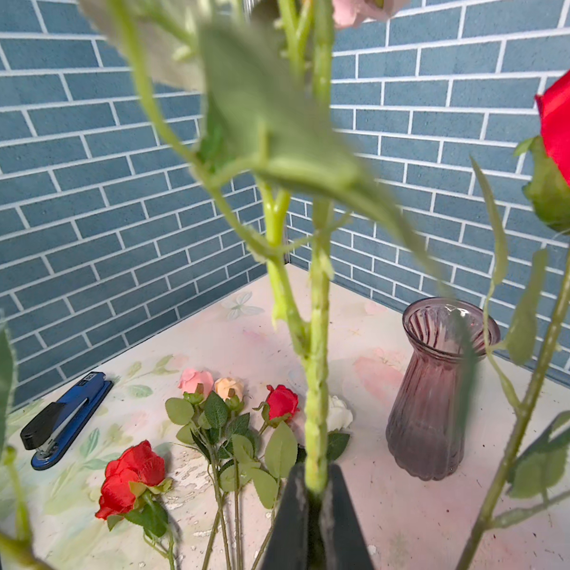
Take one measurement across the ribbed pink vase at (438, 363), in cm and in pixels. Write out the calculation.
Physical size: about 22.4 cm
Edges: (422, 479), (448, 300)
Size in the image = sqrt((448 - 422)^2 + (479 - 300)^2) = 181 px
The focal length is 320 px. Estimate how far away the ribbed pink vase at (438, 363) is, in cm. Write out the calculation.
Distance from the camera = focal length * physical size / size in the image = 320 * 22.4 / 181 = 39.6 cm
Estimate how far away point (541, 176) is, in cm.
12.4
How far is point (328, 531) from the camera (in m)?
0.07
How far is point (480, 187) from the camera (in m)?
0.53
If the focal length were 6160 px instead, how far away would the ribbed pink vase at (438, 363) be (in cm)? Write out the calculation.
Distance from the camera = focal length * physical size / size in the image = 6160 * 22.4 / 181 = 762.3 cm
